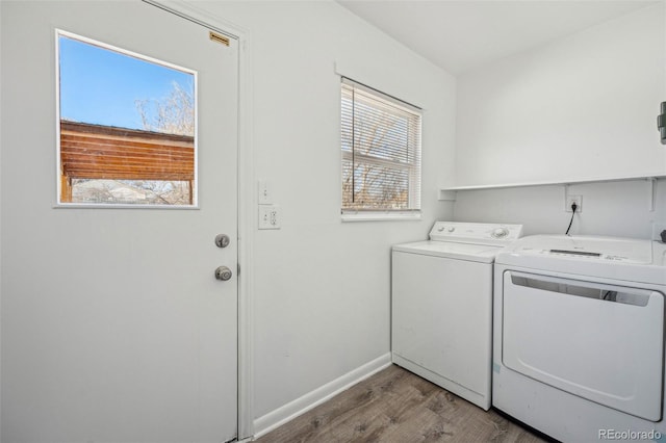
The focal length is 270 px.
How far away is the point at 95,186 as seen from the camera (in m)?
1.03

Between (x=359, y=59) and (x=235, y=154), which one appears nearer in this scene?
(x=235, y=154)

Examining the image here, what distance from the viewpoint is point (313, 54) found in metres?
1.63

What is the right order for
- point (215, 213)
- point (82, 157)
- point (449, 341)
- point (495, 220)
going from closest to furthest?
point (82, 157)
point (215, 213)
point (449, 341)
point (495, 220)

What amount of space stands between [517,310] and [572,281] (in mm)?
311

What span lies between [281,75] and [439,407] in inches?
86.7

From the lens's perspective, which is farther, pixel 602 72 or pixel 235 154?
pixel 602 72

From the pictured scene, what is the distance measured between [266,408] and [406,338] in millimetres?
1094

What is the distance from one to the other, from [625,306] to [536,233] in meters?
1.11

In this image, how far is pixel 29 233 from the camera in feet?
3.04

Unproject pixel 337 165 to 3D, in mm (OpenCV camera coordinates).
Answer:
(31, -368, 1783)

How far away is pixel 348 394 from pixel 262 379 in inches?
25.6

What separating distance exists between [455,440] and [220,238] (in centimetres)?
162

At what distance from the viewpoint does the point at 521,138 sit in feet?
7.59

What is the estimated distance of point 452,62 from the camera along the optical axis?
8.08ft

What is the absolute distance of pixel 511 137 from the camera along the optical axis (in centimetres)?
237

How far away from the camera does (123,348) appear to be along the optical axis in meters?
1.10

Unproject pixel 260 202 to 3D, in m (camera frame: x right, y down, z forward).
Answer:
(-0.38, -0.10, 1.44)

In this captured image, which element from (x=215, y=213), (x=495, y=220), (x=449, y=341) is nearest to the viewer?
(x=215, y=213)

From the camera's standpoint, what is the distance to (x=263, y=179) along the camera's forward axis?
1.45 m

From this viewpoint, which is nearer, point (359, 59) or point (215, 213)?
point (215, 213)

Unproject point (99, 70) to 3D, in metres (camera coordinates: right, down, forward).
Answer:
(-0.89, -0.57, 1.03)

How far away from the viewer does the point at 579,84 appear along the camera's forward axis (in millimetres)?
2027
